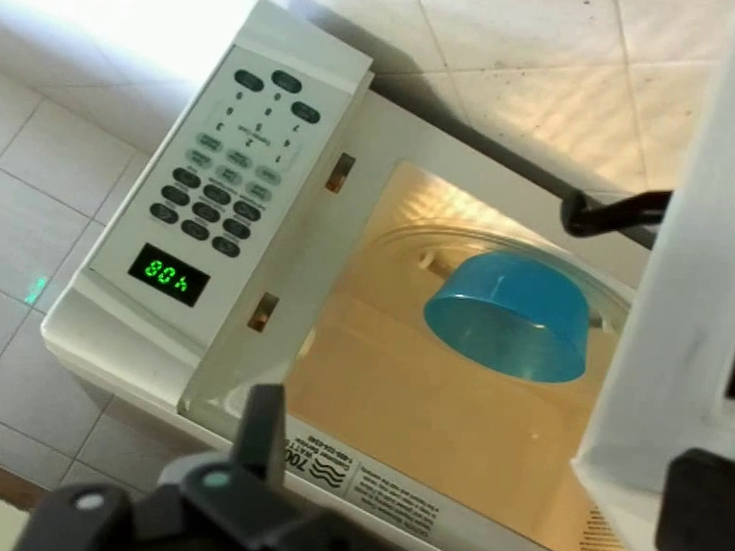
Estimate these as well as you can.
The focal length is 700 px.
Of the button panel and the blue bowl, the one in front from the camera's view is the button panel.
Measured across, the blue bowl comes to 4.0 in.
